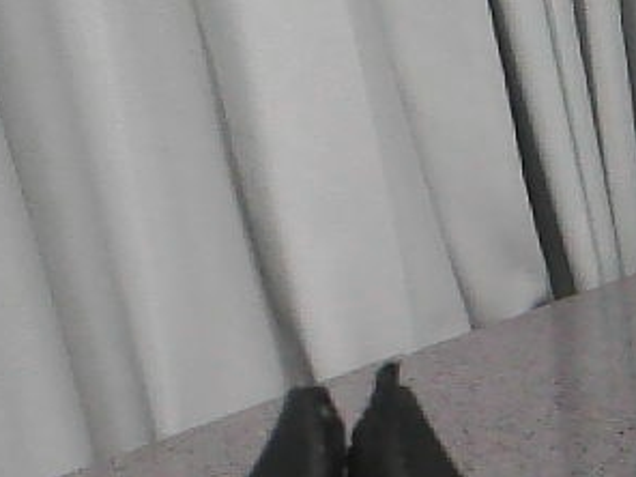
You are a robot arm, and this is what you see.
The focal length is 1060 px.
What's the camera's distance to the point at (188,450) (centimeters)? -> 64.2 cm.
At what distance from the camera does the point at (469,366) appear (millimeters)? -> 698 mm.
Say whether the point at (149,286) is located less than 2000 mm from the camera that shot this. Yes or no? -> Yes.
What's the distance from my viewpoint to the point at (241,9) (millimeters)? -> 672 mm.
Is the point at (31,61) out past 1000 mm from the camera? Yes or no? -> No.
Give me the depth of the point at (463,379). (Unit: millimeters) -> 680 mm.
